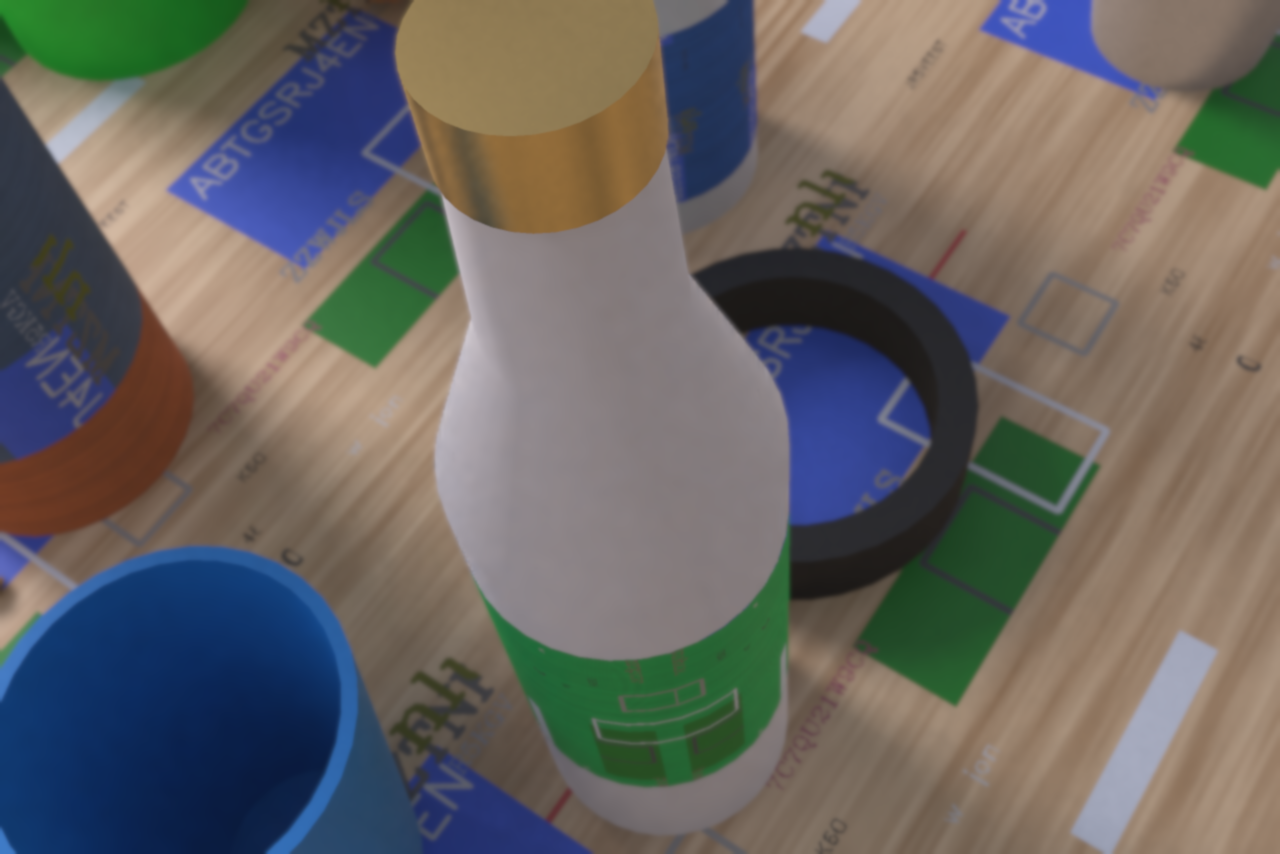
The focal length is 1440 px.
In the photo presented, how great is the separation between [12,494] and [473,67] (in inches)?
10.70

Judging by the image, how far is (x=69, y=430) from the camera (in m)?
0.371

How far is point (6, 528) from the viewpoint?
400mm

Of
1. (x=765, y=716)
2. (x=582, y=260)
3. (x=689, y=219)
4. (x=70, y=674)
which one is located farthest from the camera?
(x=689, y=219)

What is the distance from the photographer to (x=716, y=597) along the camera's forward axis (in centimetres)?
23.8

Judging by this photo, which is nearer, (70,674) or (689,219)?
(70,674)

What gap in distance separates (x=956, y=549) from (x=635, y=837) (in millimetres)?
111

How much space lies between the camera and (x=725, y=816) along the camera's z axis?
34.5 centimetres

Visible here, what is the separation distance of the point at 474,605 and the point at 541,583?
158 mm

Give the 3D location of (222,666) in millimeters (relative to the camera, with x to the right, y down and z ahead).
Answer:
(-90, 52, 311)

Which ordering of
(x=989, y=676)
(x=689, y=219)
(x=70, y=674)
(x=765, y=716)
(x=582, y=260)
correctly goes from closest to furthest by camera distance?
1. (x=582, y=260)
2. (x=70, y=674)
3. (x=765, y=716)
4. (x=989, y=676)
5. (x=689, y=219)

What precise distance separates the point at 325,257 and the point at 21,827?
0.728 feet

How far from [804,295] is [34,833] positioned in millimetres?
237

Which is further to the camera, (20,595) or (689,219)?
(689,219)

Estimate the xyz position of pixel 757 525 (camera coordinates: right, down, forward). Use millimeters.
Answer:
(19, 16, 232)

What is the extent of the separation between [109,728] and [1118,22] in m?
0.345

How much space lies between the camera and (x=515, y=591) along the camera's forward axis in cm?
23.3

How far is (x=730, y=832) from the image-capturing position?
13.61 inches

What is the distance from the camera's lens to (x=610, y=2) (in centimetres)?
16.5

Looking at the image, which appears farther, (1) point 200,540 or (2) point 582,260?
(1) point 200,540

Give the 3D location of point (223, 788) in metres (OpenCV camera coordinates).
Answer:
(-0.098, 0.085, 0.341)

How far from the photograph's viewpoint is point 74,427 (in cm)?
37.2

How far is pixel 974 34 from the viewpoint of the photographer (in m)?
0.469
